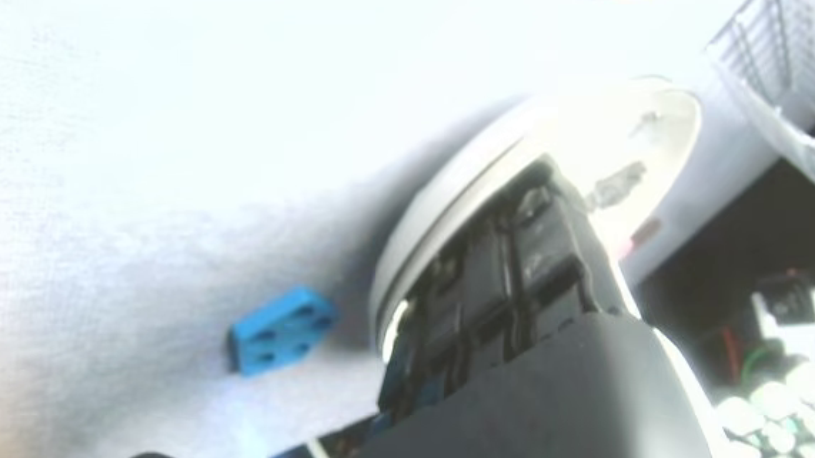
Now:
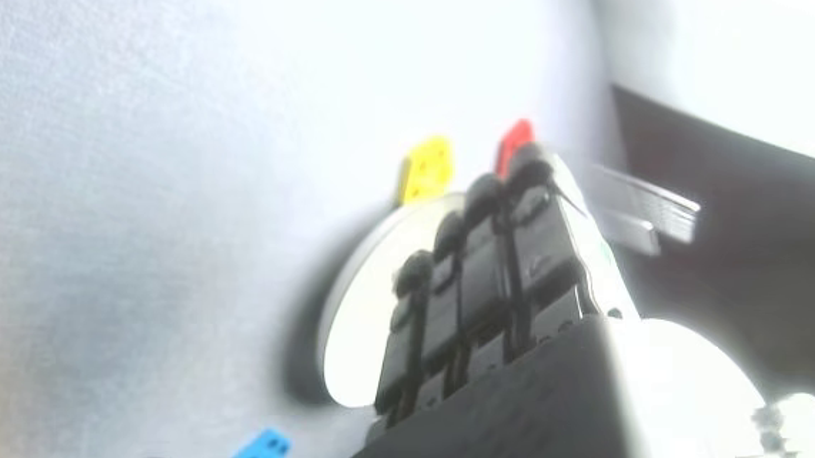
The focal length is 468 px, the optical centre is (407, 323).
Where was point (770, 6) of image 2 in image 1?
out of view
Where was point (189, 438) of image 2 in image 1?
[129, 288]
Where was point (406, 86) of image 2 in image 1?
out of view
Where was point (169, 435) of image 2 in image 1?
[73, 278]
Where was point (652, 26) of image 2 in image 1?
out of view
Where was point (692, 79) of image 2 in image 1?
out of view
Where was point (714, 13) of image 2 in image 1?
out of view
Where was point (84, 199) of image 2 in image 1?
out of view
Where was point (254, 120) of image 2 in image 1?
out of view
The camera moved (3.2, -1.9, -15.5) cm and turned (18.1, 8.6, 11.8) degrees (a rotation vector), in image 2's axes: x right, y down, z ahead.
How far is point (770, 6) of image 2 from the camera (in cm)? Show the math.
Same point in image 1: out of view, so can't triangulate
Estimated depth ≈ 36.2 cm
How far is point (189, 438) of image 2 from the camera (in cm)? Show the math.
Same point in image 1: (129, 288)
Lens distortion: small
Without the rotation = (129, 288) rotated by (-18.1, -8.6, -11.8) degrees = (21, 519)
Parallax in x = 21 - 189 = -168 px
Pixels from centre = 21 - 407 = -386 px
Depth = (focal length × move right - pixels from centre × move ahead) / parallax = (468 × 3.2 - (-386) × (-15.5)) / (-168) = (1497.6 - 5983) / (-168) = -4485.4 / (-168) = 26.7 cm
